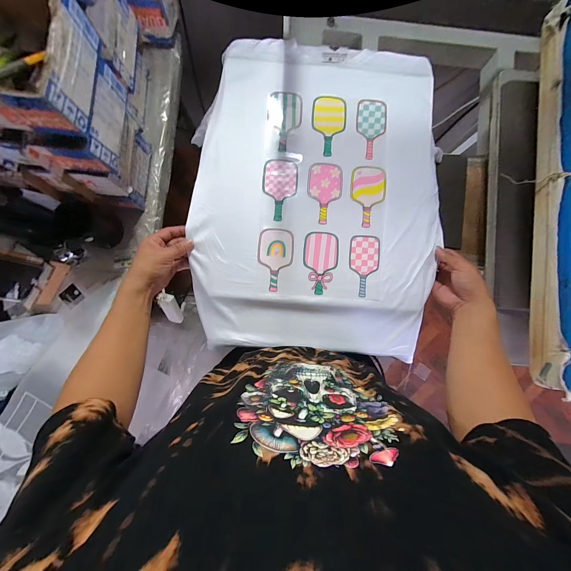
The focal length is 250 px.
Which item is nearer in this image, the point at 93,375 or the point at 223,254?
the point at 93,375

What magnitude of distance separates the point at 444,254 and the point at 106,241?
2.422 ft

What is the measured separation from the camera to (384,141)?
493 mm

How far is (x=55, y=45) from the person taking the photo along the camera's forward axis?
300 millimetres

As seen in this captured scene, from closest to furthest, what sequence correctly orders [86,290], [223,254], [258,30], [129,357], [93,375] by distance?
[93,375]
[129,357]
[223,254]
[86,290]
[258,30]

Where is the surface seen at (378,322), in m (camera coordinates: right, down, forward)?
(0.179, 0.071, 0.482)

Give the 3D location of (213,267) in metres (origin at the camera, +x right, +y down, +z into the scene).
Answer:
(-0.137, -0.035, 0.475)

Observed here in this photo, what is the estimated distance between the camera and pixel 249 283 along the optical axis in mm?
475

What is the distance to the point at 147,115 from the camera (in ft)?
2.049

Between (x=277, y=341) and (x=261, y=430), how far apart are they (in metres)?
0.277

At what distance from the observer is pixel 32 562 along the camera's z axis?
14.5 centimetres

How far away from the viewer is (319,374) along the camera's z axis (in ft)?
1.093

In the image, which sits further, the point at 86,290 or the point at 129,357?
the point at 86,290

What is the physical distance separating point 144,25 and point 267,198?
537mm

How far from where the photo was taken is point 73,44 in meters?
0.323

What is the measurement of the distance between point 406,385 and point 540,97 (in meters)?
1.348

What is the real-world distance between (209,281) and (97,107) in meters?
0.316

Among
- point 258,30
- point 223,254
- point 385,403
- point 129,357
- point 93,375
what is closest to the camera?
point 385,403

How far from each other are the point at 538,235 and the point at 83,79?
0.731 metres

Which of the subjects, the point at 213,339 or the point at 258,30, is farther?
the point at 258,30

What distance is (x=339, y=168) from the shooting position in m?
0.489

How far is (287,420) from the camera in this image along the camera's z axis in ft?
0.767

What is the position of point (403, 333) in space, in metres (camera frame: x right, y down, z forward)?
(0.230, 0.093, 0.487)
